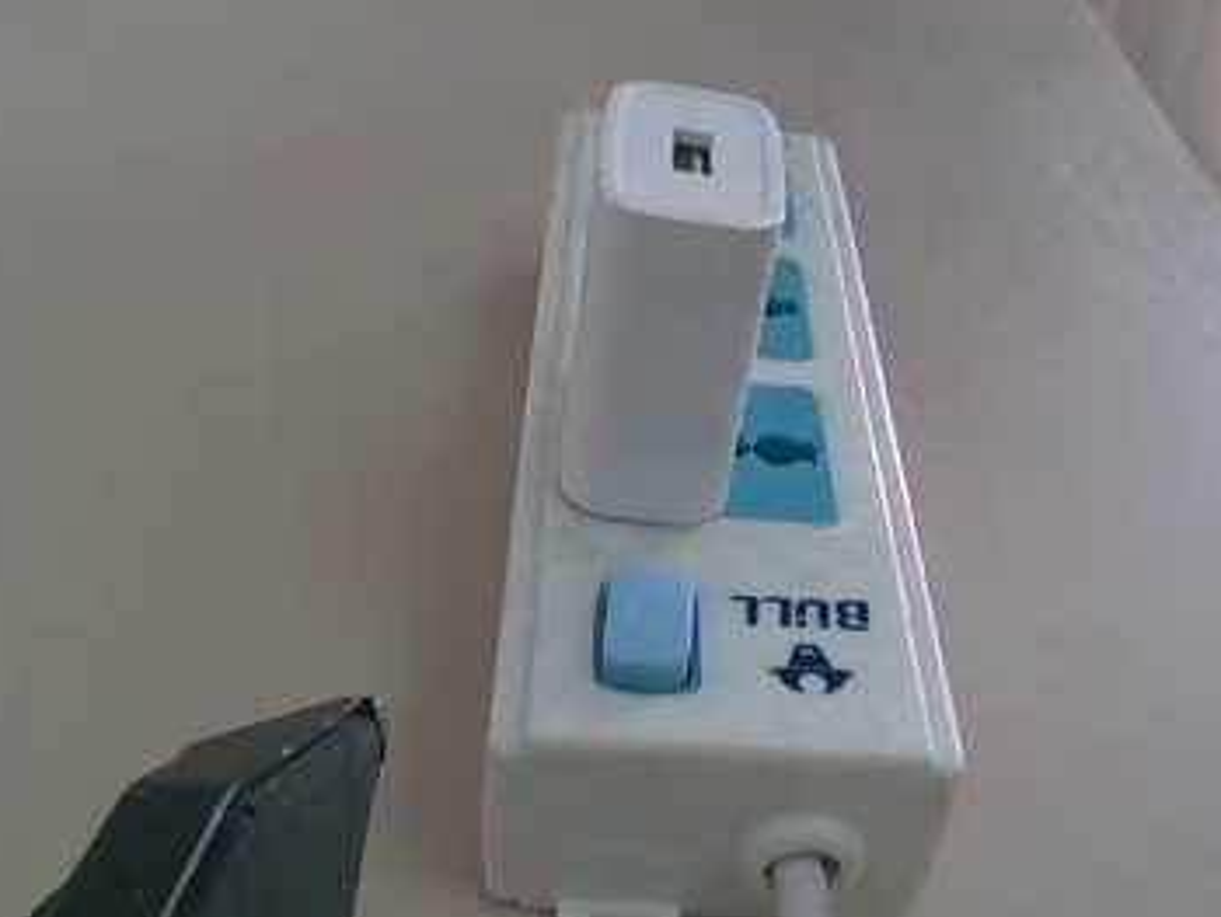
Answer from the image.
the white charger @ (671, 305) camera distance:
16 centimeters
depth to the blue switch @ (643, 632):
16 centimeters
